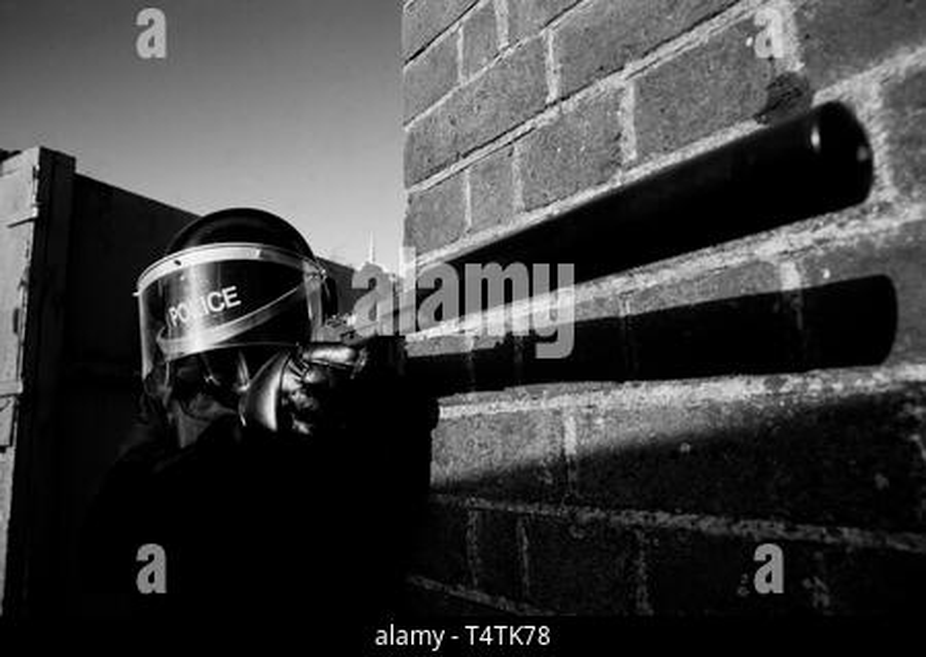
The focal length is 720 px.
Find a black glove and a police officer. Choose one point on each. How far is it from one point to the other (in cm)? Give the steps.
Black glove: at (303, 390), depth ≈ 92.5 cm
Police officer: at (256, 441), depth ≈ 104.0 cm
Difference in the image plane ≈ 12.6 cm
Depth difference = 104.0 − 92.5 = 11.5 cm
Distance = √(difference in the image plane² + depth difference²) = √(12.6² + 11.5²) = 17.1 cm
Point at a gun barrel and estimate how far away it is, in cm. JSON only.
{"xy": [700, 202], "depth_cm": 41.4}
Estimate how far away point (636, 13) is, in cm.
63.6
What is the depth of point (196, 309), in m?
1.366
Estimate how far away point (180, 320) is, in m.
1.378
